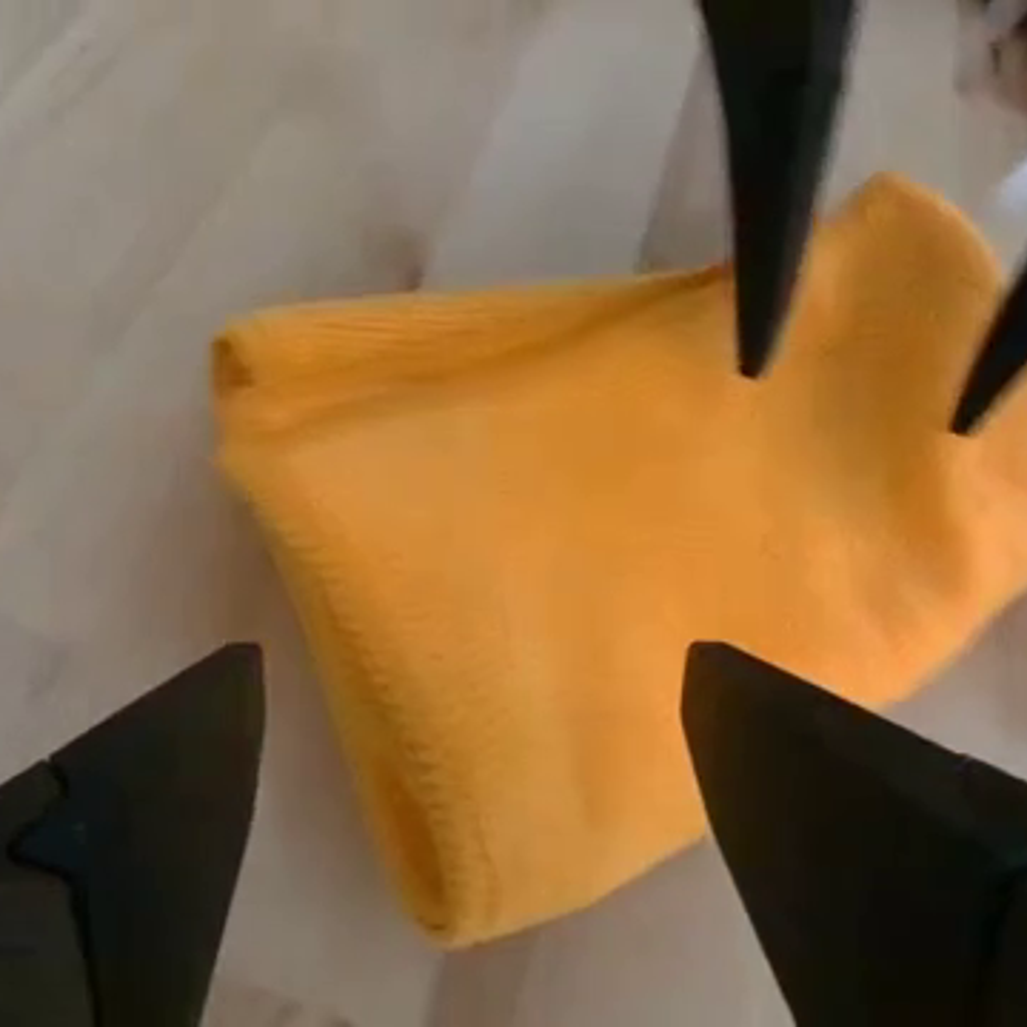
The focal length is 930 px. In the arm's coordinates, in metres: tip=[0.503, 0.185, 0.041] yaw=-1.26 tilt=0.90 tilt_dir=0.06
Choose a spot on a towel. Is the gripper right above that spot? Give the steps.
Towel: pixel (557, 503)
Going straight down, the gripper lands at: (428, 725)
Gap right in the picture ≈ 0.025 m
Gap up in the picture ≈ 0.041 m
Picture right, in the arm's axes = (cos(yaw), sin(yaw)) = (cos(-1.26), sin(-1.26)) = (0.306, -0.952)
Picture up, in the arm's axes = (-sin(yaw), cos(yaw)) = (0.952, 0.306)
Move = gap right × picture right + gap up × picture up = 0.025 × (0.306, -0.952) + 0.041 × (0.952, 0.306) = (0.047, -0.011) m
Target = tip + move = (0.503, 0.185) + (0.047, -0.011) = (0.550, 0.174) m
Distance to move = √(0.047² + (-0.011)²) = 0.048 m
Lined up (within 0.02 m)? 0.048 ≥ 0.02, so no
